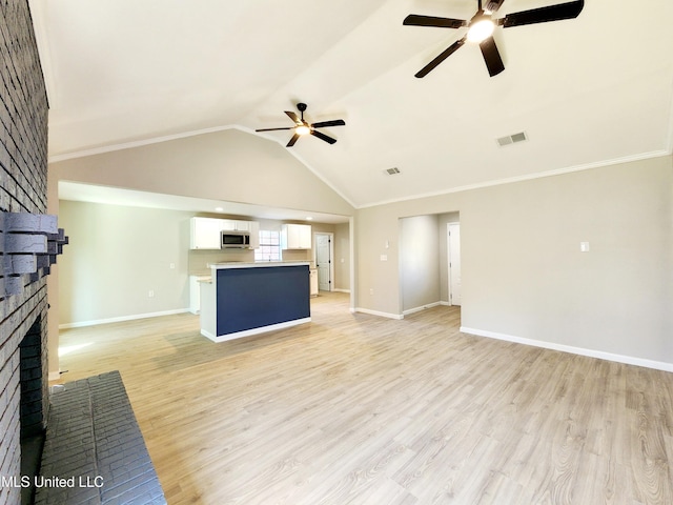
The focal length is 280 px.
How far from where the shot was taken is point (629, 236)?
3.34m

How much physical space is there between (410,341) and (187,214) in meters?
5.66

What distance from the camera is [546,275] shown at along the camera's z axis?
3.91m

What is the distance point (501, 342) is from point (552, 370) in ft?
3.24

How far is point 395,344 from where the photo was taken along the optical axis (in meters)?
4.11

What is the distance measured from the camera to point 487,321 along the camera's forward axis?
4.46 metres

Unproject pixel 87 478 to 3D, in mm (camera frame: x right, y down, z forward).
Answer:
(-1210, 1098, 1350)

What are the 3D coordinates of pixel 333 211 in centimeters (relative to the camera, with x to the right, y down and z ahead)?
(-6, -87, 596)

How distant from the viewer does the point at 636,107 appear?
2812mm

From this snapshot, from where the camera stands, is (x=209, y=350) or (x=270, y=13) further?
(x=209, y=350)

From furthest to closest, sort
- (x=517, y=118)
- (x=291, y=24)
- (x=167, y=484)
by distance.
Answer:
(x=517, y=118)
(x=291, y=24)
(x=167, y=484)

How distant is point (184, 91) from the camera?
237cm

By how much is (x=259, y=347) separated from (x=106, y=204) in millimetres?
4402

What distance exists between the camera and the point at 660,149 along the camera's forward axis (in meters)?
3.15

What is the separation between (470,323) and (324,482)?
12.4 ft

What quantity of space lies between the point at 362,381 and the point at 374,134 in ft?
11.0

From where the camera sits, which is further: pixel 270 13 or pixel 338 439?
pixel 338 439

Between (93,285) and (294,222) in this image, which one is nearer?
(93,285)

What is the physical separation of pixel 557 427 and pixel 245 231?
259 inches

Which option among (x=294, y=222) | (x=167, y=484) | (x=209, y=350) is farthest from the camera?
(x=294, y=222)

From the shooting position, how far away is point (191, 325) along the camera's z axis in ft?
17.3

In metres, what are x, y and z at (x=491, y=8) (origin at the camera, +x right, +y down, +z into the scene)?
(1.00, -1.56, 1.78)

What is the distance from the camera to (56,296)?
3.11 m
